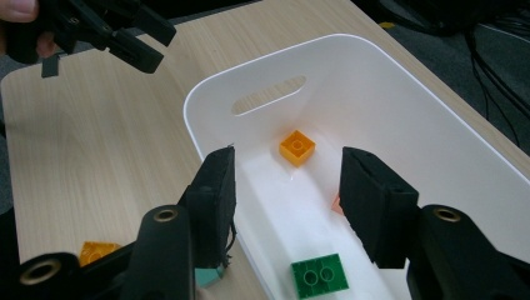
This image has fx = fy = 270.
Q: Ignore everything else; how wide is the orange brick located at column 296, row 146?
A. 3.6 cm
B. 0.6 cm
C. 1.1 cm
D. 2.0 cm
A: A. 3.6 cm
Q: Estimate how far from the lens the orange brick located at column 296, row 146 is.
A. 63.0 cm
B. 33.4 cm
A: B. 33.4 cm
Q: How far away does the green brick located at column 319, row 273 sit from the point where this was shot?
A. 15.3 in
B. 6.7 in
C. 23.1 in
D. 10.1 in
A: D. 10.1 in
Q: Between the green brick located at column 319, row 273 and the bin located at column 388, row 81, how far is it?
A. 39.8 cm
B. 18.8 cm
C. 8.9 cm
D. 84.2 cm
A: B. 18.8 cm
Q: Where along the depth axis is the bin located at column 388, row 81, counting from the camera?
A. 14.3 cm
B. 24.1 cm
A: B. 24.1 cm
